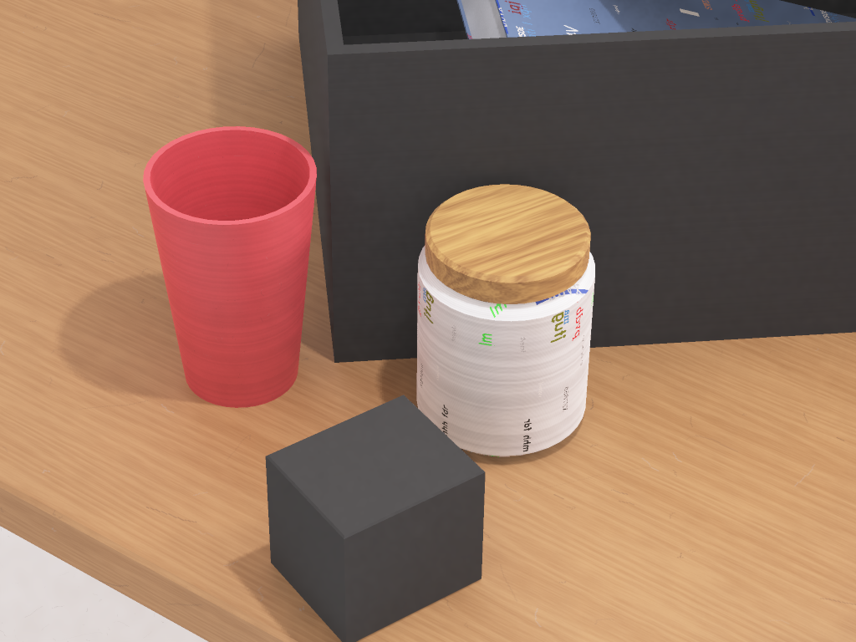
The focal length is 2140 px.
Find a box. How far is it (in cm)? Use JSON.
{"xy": [375, 518], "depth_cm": 84.4}
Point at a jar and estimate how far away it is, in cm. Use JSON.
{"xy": [505, 319], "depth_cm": 91.0}
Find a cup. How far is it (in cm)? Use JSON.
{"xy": [234, 262], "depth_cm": 92.7}
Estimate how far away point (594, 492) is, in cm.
94.8
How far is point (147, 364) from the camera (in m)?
1.015
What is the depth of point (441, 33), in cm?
124.8
